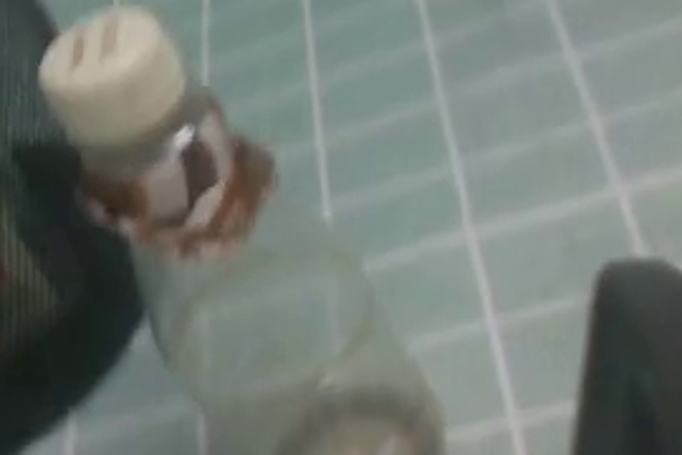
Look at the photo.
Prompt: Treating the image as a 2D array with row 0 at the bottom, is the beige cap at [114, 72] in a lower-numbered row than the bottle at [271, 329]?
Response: no

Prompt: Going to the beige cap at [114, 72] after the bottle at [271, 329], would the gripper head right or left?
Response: left

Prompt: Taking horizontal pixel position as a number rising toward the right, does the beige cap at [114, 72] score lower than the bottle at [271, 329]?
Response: yes

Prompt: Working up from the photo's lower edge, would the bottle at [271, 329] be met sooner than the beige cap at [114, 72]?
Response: yes

